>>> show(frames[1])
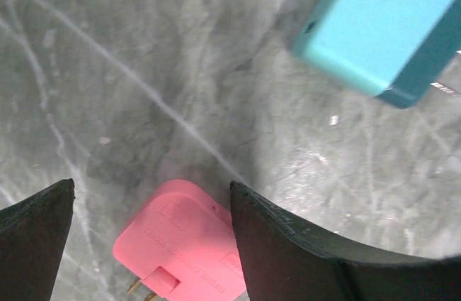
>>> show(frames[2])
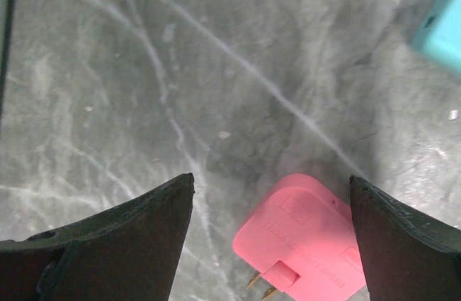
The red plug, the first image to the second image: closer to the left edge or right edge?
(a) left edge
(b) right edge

(b)

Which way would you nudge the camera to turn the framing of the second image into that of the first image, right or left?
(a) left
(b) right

(b)

